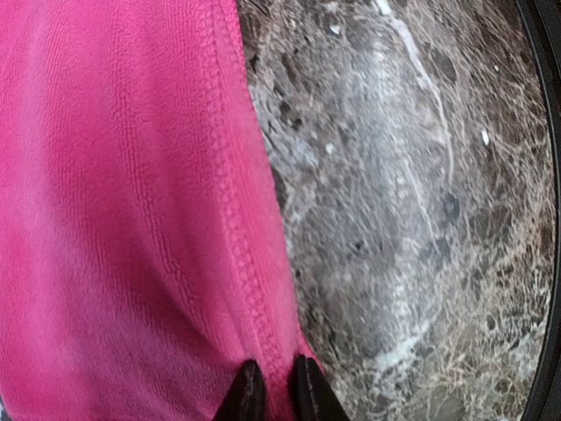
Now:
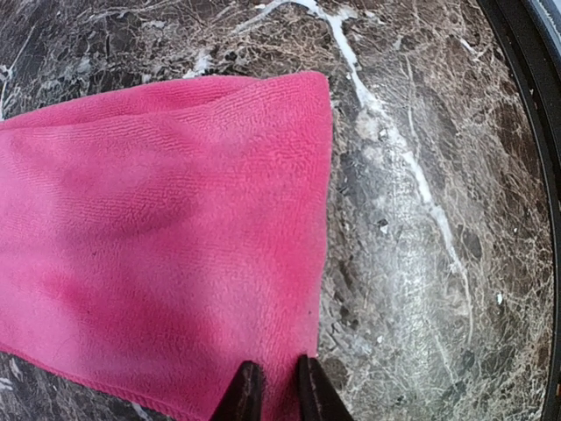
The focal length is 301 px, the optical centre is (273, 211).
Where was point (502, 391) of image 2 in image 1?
[499, 274]
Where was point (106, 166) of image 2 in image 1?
out of view
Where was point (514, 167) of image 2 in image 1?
[491, 13]
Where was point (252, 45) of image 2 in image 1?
out of view
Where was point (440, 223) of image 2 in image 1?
[402, 35]
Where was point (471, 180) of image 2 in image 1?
[438, 7]
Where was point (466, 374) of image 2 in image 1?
[450, 228]
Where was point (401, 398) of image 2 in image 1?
[360, 244]
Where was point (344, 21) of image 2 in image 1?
out of view
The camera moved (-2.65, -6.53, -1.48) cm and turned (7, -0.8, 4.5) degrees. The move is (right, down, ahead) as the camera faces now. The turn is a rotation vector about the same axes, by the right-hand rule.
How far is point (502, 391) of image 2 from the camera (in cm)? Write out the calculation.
Same point in image 1: (499, 274)
Lens distortion: too large to triangulate
Depth: about 10.6 cm
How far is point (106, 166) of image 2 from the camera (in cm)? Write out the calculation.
Same point in image 1: out of view, so can't triangulate
Depth: about 11.8 cm
